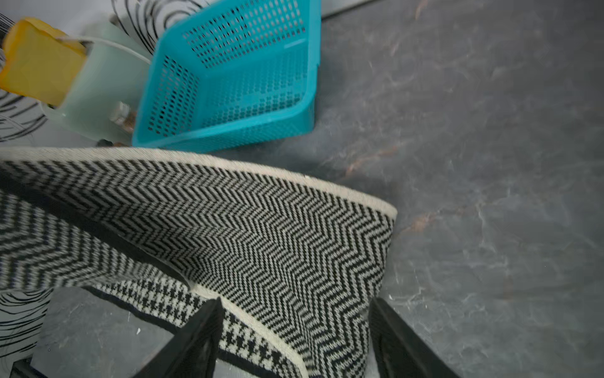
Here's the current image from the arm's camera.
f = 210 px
**How long would a straight line from the spot at pixel (271, 130) to the spot at pixel (197, 306) be, in cm? A rough figure will do.**
approx. 31 centimeters

**What is the distance between the camera and the spot at pixel (482, 195), in cm? A rough figure will do.**
approx. 25 centimeters

**Estimate depth: the spot at pixel (271, 130). (Unit: cm) A rough figure will do.**
approx. 34 centimeters

**Using depth, how far is the spot at pixel (490, 104) from the pale green toaster located at (97, 91), in cm? A rough figure will do.**
approx. 68 centimeters

**Can you tell me whether the spot at pixel (363, 195) or the pale green toaster located at (97, 91) is closer to the camera?**
the spot at pixel (363, 195)

